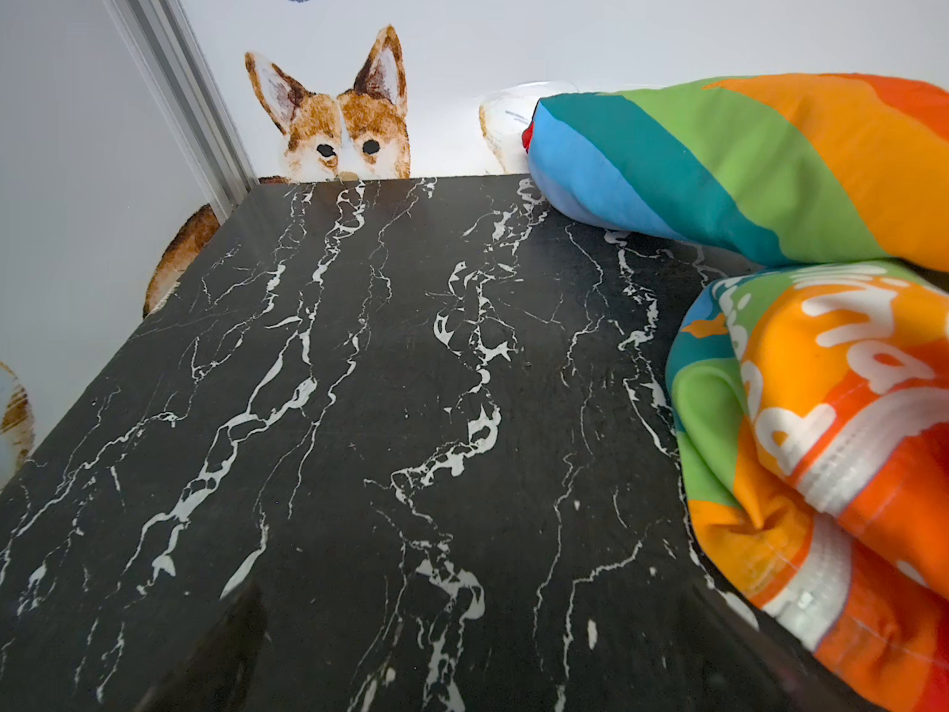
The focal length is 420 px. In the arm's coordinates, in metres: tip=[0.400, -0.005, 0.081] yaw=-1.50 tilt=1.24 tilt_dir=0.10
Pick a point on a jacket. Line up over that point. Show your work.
Jacket: at (892, 421)
Going straight down, the gripper lands at: (489, 672)
Offset right in the picture ≈ 0.132 m
Offset up in the picture ≈ 0.051 m
Picture right, in the arm's axes = (cos(yaw), sin(yaw)) = (cos(-1.50), sin(-1.50)) = (0.071, -0.997)
Picture up, in the arm's axes = (-sin(yaw), cos(yaw)) = (0.997, 0.071)
Move = offset right * picture right + offset up * picture up = 0.132 * (0.071, -0.997) + 0.051 * (0.997, 0.071) = (0.060, -0.128) m
Target = tip + move = (0.400, -0.005) + (0.060, -0.128) = (0.460, -0.133) m
Distance to move = sqrt(0.060^2 + (-0.128)^2) = 0.141 m
Lined up before moving (within 0.02 m)? 0.141 >= 0.02, so no
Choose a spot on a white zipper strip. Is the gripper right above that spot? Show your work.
White zipper strip: at (813, 586)
Going straight down, the gripper lands at: (489, 672)
Offset right in the picture ≈ 0.115 m
Offset up in the picture ≈ 0.020 m
Picture right, in the arm's axes = (cos(yaw), sin(yaw)) = (cos(-1.50), sin(-1.50)) = (0.071, -0.997)
Picture up, in the arm's axes = (-sin(yaw), cos(yaw)) = (0.997, 0.071)
Move = offset right * picture right + offset up * picture up = 0.115 * (0.071, -0.997) + 0.020 * (0.997, 0.071) = (0.028, -0.113) m
Target = tip + move = (0.400, -0.005) + (0.028, -0.113) = (0.428, -0.118) m
Distance to move = sqrt(0.028^2 + (-0.113)^2) = 0.116 m
Lined up (within 0.02 m)? 0.116 >= 0.02, so no
